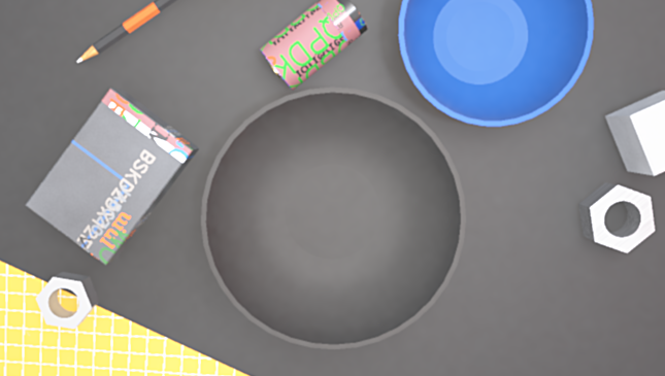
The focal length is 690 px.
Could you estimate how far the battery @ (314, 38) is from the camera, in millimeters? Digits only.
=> 421
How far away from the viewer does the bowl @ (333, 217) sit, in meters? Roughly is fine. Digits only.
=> 0.46
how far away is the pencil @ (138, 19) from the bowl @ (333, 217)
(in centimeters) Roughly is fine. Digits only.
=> 18
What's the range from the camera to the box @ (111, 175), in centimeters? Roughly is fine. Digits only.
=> 43
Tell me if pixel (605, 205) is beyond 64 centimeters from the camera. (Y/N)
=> N
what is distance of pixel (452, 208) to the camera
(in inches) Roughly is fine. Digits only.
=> 17
